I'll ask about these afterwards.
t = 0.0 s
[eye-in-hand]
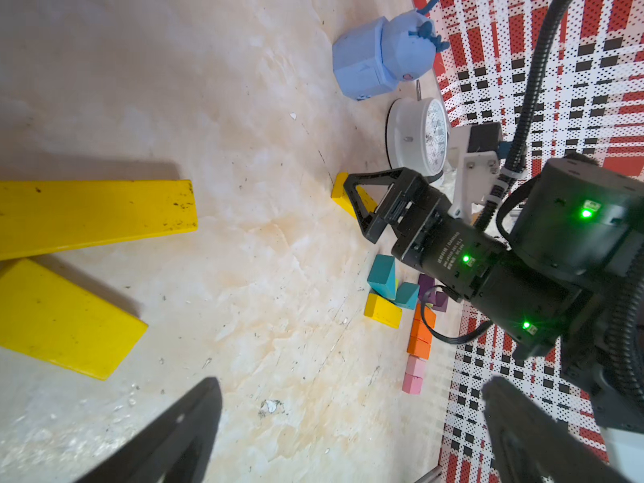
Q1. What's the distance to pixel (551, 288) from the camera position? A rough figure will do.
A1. approx. 17 cm

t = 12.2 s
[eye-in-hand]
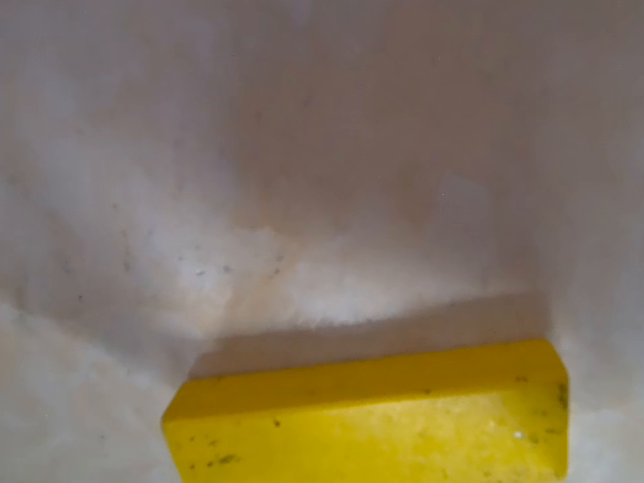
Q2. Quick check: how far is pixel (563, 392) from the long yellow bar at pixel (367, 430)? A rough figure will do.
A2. approx. 4 cm

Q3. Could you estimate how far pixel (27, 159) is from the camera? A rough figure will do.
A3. approx. 10 cm

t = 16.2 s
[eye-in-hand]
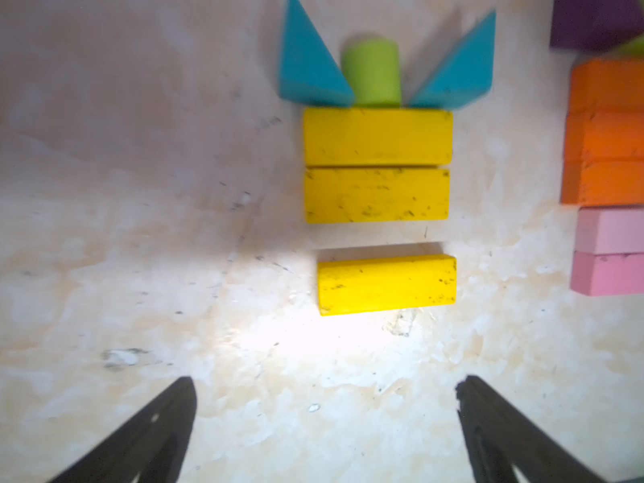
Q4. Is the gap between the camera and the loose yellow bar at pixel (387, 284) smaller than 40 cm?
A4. yes

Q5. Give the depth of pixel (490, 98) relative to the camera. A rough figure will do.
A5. approx. 18 cm

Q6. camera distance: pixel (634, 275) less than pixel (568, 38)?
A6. no

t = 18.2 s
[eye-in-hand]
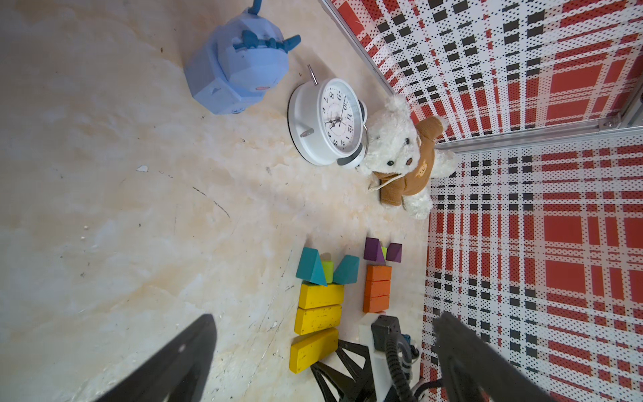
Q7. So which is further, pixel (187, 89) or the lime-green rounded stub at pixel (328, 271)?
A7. the lime-green rounded stub at pixel (328, 271)

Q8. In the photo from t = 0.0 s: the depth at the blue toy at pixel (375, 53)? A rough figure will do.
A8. approx. 25 cm

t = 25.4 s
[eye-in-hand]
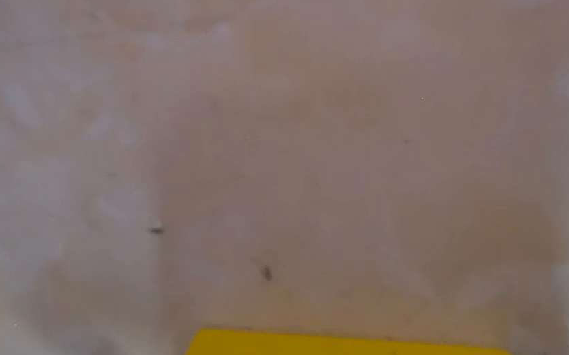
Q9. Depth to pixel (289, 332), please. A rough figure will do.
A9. approx. 9 cm

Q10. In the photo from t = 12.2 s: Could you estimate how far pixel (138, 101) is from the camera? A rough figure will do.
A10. approx. 10 cm

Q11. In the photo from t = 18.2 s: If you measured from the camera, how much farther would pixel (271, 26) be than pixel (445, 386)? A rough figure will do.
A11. approx. 9 cm

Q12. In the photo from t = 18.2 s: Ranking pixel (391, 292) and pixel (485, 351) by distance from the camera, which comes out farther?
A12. pixel (391, 292)

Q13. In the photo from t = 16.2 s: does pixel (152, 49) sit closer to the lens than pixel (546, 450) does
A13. no

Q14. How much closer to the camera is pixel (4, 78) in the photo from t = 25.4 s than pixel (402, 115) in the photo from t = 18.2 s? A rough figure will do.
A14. 32 cm

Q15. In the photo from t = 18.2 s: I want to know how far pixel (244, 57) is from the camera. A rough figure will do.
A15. approx. 17 cm

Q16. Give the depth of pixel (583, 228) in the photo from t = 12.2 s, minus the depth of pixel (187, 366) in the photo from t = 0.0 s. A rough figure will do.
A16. -11 cm

